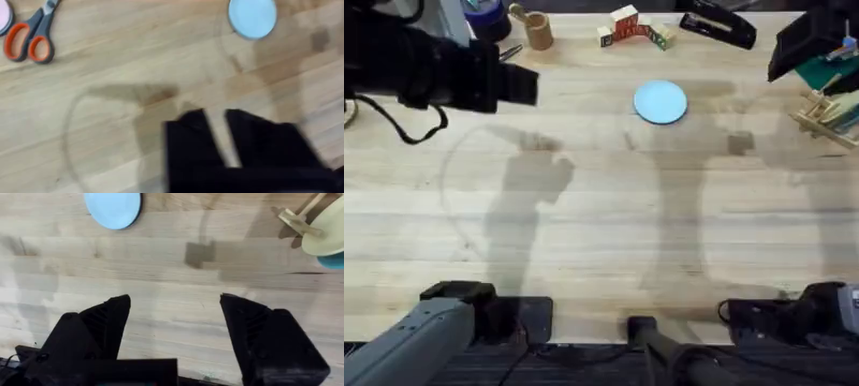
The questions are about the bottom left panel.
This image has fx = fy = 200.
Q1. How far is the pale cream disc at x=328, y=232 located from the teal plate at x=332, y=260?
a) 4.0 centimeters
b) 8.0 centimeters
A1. a

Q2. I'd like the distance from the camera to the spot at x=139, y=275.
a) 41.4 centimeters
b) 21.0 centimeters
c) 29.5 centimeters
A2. a

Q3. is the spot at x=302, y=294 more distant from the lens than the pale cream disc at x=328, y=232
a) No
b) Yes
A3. b

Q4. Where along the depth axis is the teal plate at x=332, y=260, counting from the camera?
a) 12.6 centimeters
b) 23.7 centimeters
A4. b

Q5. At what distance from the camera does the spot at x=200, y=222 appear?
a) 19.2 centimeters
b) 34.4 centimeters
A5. b

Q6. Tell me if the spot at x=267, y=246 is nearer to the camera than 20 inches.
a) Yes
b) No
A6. a

